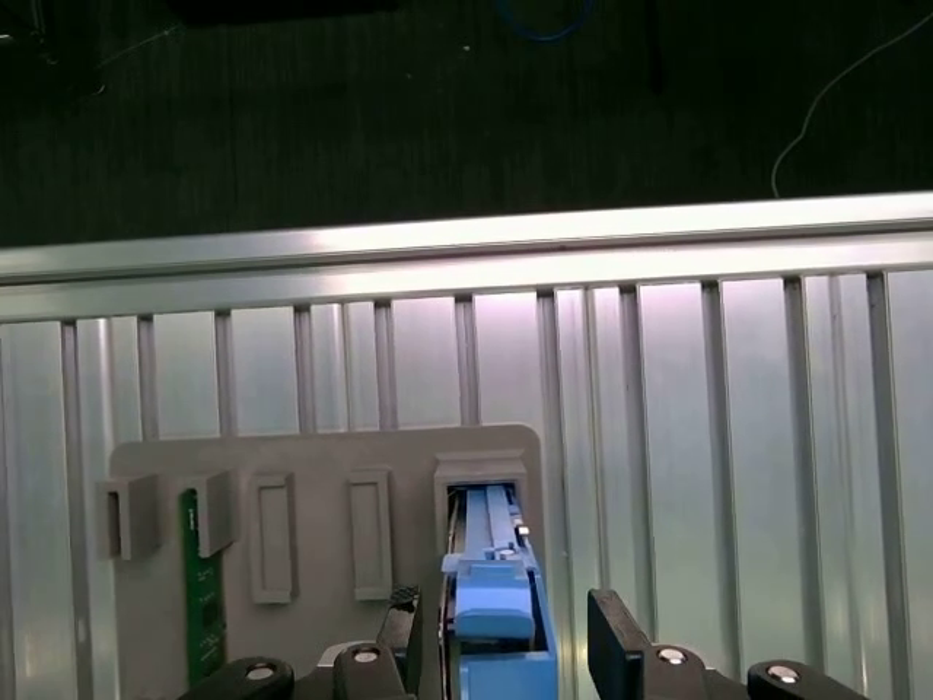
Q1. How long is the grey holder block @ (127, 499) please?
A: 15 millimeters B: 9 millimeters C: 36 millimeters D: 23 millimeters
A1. C

